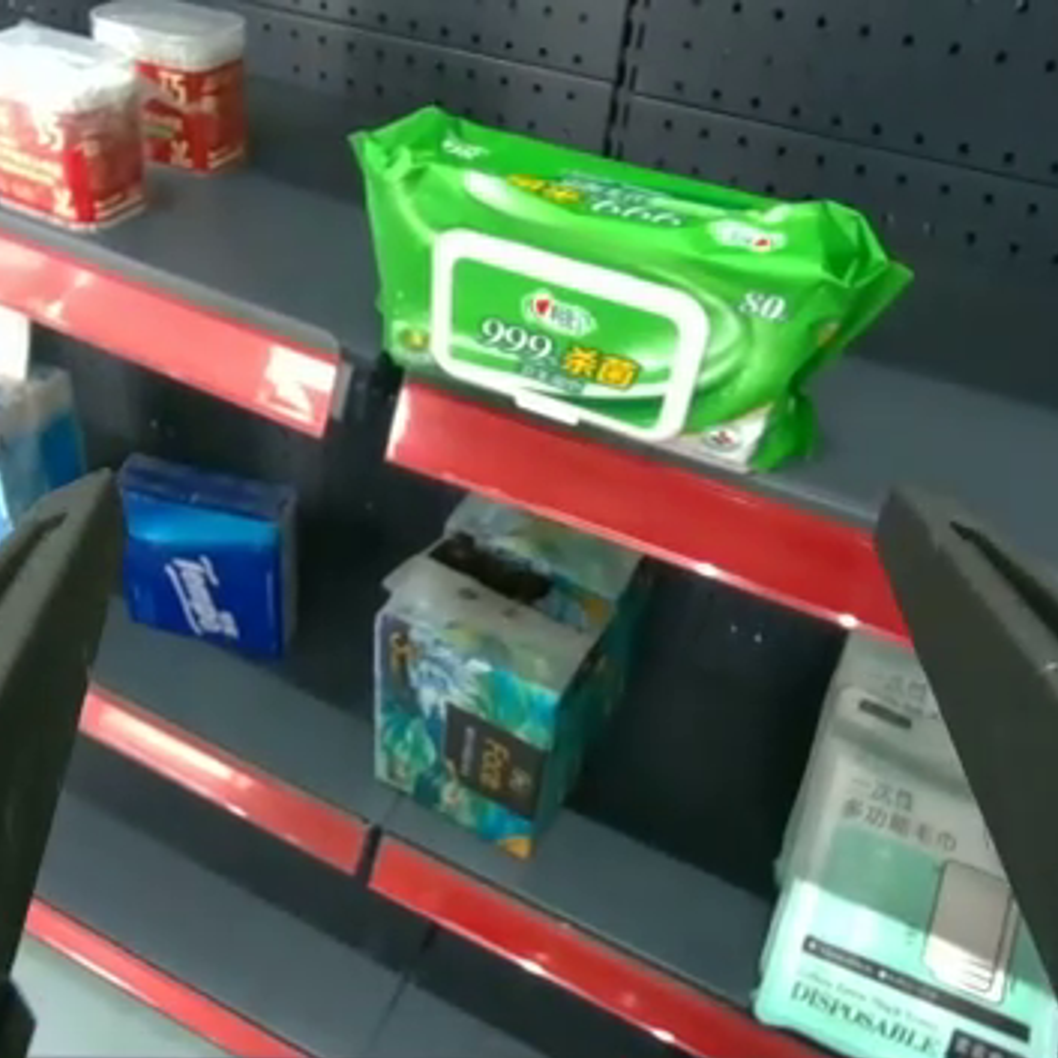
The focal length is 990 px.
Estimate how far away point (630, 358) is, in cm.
38.6
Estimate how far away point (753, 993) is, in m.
0.64
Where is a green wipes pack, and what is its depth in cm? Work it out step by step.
Location: (630, 286)
Edge pixels: (374, 239), (844, 349)
Size in the image = sqrt((844 - 374)^2 + (349 - 239)^2) = 483 px
Physical size ≈ 19.3 cm
Distance from the camera = focal length * physical size / size in the image = 990 * 19.3 / 483 = 39.6 cm
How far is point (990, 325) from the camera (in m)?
0.53
